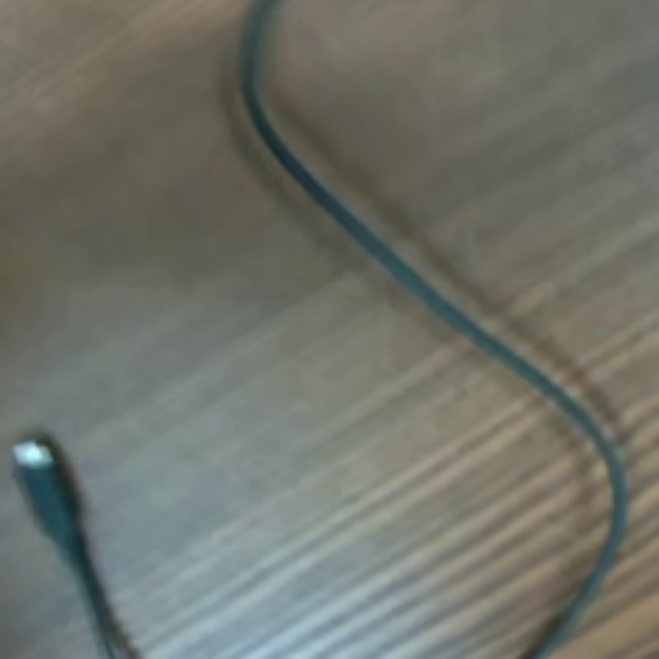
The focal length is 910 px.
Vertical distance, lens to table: 26.4 cm
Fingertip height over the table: 17.6 cm
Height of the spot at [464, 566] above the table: 0.0 cm
